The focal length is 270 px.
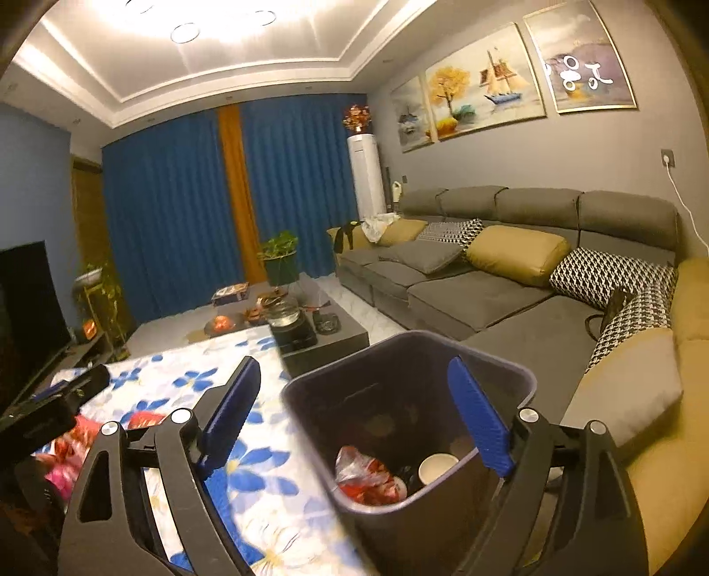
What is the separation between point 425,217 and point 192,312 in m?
2.81

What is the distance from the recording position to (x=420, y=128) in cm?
241.0

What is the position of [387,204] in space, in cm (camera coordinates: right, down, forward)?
(45.2, -109.6, 335.2)

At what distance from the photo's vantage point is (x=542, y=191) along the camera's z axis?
133.0 cm

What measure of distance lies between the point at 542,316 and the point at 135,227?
151.70 inches

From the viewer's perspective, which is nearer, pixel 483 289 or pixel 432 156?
pixel 483 289

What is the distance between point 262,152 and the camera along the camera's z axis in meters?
2.89

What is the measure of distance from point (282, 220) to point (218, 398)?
10.943 feet

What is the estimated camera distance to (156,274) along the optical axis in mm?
2734

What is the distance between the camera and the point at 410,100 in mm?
2370

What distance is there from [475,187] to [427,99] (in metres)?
1.11

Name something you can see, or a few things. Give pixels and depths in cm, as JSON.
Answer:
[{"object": "dark plastic trash bin", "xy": [399, 355], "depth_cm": 40.6}]

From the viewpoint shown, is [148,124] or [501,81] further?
[148,124]

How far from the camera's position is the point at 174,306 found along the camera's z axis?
2.91 metres

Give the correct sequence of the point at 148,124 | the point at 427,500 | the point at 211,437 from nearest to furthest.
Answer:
1. the point at 211,437
2. the point at 427,500
3. the point at 148,124

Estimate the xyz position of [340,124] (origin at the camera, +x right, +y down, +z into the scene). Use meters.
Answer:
(-0.154, -2.171, 3.121)

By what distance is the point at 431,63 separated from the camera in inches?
73.23

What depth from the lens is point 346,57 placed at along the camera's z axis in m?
2.29
